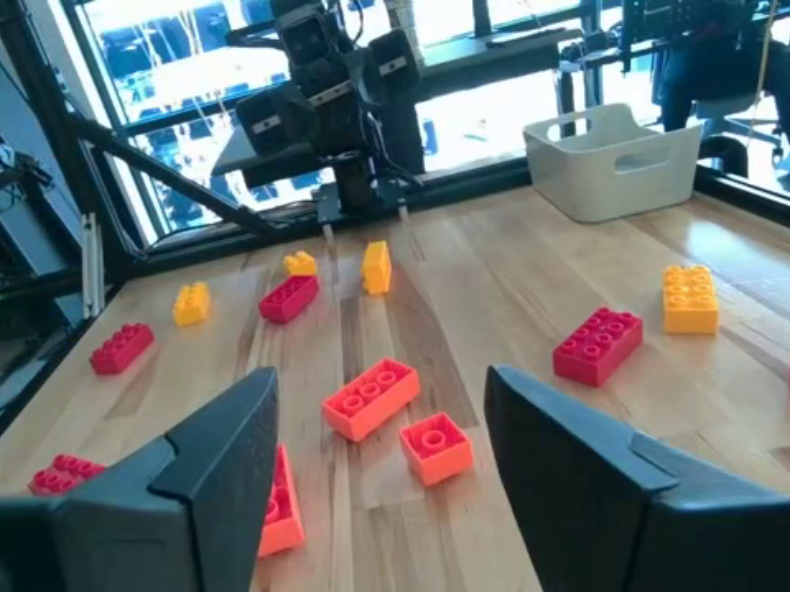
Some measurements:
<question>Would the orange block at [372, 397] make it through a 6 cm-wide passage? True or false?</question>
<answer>true</answer>
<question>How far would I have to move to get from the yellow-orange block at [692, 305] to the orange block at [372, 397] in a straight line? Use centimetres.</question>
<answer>23.3</answer>
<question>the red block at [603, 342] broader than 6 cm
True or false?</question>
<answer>false</answer>
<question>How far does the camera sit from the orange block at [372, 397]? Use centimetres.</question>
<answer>36.0</answer>
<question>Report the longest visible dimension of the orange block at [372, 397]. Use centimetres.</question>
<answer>6.9</answer>
